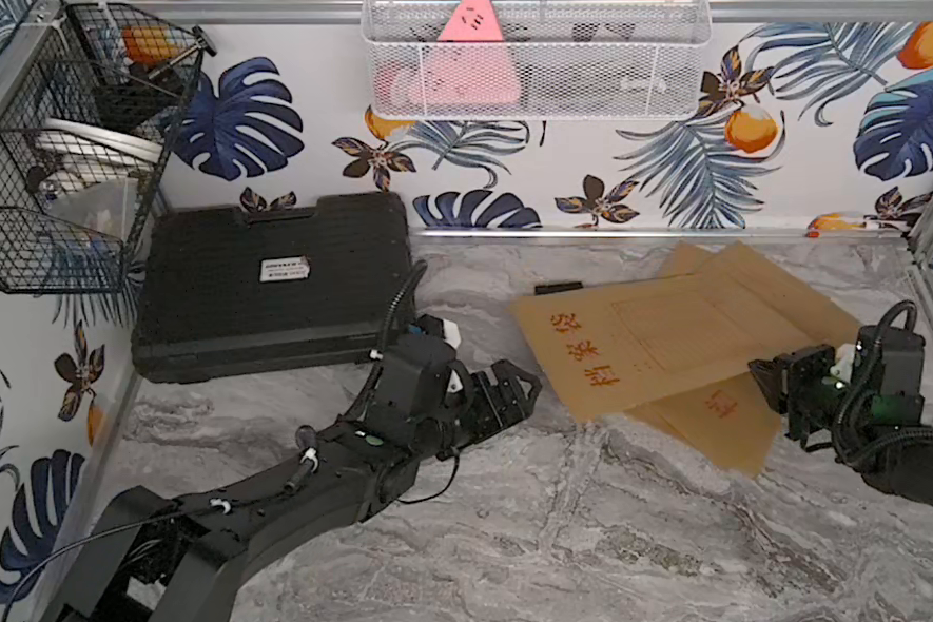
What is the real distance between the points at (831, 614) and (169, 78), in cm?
99.3
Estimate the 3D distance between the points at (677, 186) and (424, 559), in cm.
67.5
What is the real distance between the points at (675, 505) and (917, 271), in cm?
60.5
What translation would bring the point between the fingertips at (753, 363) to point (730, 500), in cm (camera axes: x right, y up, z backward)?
-3.0, -16.8, 0.5
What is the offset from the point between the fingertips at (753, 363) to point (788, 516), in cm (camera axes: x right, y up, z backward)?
3.6, -18.3, 2.1
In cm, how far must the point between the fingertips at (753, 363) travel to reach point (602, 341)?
18.9
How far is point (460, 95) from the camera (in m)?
0.92
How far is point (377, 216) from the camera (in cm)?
118.8
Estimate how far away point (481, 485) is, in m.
0.98
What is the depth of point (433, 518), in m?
0.95
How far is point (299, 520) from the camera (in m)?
0.57
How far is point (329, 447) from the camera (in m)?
0.65
